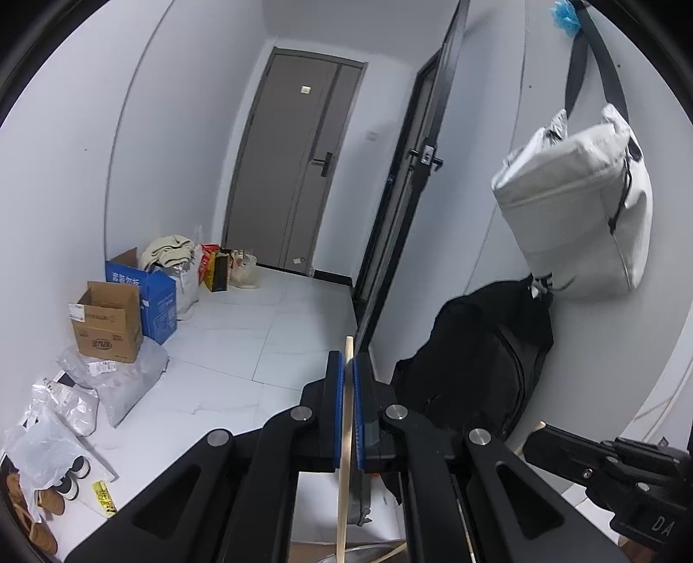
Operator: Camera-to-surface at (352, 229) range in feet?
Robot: 7.5 feet
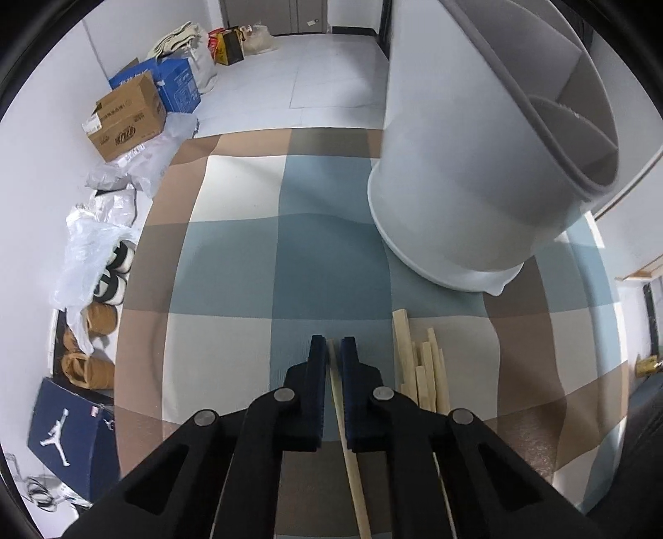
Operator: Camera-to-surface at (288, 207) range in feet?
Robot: 0.5 feet
